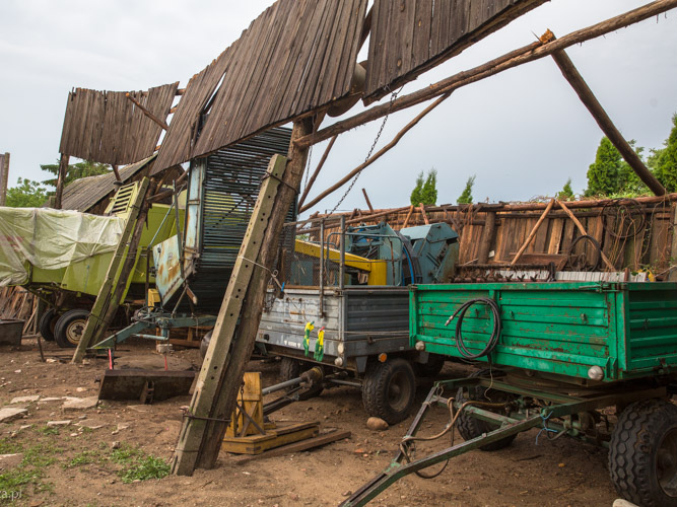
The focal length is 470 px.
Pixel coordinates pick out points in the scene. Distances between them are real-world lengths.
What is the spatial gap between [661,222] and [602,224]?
39.7 inches

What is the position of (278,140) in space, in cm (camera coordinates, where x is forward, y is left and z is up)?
(765, 98, 184)

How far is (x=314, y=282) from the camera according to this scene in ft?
25.9

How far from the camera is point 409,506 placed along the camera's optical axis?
3746 millimetres

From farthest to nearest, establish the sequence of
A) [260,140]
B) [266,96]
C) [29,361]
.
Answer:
[29,361] → [260,140] → [266,96]

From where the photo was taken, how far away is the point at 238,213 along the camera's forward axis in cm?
817

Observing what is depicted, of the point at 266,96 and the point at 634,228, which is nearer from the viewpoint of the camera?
the point at 266,96

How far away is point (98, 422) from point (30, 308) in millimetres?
10425

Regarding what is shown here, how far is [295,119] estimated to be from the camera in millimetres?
5113

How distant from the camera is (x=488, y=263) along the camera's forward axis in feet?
35.9

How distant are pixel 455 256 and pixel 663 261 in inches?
145

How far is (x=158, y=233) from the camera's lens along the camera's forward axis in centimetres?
1162

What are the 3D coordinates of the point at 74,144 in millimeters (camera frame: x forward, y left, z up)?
(13383, 7604, 3141)

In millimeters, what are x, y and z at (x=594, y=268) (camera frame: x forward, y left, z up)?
(9469, -5026, -291)

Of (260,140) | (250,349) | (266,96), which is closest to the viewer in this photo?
(250,349)

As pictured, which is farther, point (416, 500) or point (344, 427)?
point (344, 427)

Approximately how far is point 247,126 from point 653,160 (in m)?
19.9

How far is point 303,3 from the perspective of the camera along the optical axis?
609 cm

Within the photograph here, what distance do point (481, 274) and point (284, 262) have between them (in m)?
5.11

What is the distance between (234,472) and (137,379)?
283 cm

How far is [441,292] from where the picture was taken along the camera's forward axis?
15.2ft

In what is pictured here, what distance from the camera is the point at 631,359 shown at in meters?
3.37

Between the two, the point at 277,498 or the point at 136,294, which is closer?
the point at 277,498
